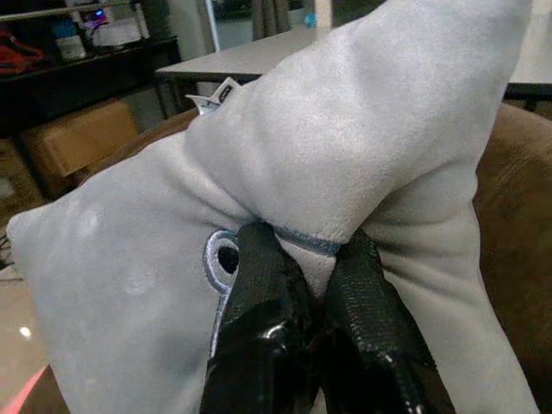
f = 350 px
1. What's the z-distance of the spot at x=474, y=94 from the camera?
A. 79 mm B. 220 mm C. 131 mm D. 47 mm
A.
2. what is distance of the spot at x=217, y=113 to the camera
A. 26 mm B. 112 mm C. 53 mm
B.
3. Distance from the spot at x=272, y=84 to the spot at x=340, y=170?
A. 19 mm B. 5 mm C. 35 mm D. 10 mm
C.
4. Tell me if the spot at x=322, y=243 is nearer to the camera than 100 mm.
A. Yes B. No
A.
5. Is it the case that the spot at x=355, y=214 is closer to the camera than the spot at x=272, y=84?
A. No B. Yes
B.
